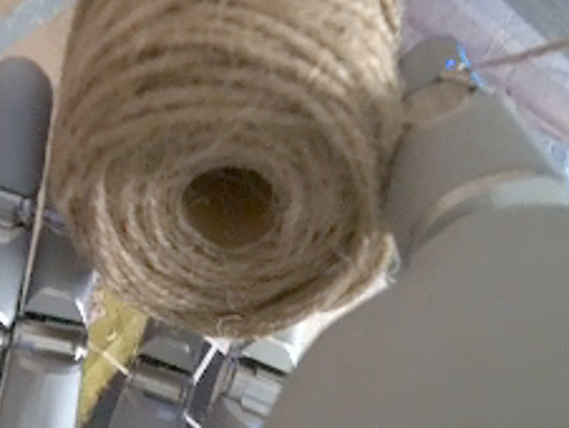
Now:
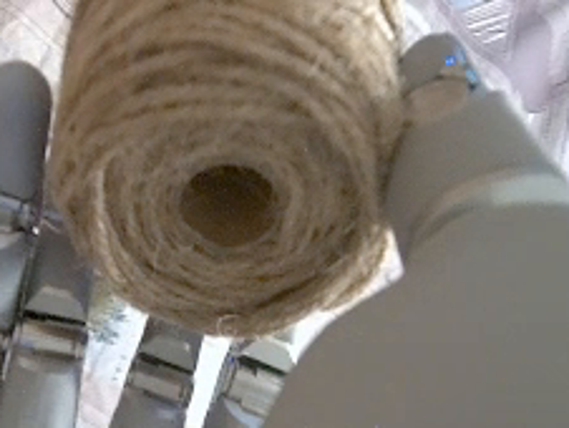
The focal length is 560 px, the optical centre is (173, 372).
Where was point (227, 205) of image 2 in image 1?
moved
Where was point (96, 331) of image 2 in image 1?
out of view
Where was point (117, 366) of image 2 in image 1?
out of view
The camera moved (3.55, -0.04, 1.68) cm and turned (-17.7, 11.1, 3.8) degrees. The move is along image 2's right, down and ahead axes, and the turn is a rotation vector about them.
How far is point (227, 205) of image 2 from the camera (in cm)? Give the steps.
Match in image 1: it moved, so can't triangulate
Depth by eye ≈ 9.9 cm
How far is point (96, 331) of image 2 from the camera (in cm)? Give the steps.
Match in image 1: out of view, so can't triangulate
Depth by eye ≈ 47.8 cm
